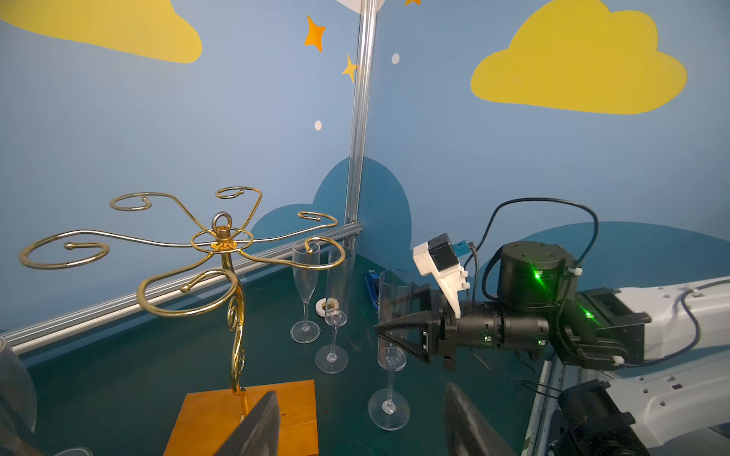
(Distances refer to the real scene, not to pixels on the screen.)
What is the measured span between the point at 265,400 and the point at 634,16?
2.488 feet

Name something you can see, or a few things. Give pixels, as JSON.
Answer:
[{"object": "wine glass rack", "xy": [221, 236]}]

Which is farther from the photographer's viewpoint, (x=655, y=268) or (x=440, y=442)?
(x=655, y=268)

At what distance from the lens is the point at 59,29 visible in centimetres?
36.1

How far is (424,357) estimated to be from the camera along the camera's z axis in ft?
1.081

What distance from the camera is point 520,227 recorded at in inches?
25.20

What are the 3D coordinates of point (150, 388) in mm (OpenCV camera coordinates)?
(-365, 216, 445)

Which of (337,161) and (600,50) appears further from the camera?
(337,161)

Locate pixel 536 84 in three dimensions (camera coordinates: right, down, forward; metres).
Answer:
(0.381, -0.343, 0.550)

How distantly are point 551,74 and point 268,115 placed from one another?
2.075 feet

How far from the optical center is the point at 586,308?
286 millimetres

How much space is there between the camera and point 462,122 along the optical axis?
0.660m

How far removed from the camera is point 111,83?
416mm

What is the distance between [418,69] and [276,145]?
433 mm

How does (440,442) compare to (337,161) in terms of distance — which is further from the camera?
(337,161)

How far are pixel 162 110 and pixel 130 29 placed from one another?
0.356 feet

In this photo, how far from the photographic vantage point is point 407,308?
0.367 m

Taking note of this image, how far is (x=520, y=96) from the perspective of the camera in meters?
0.572
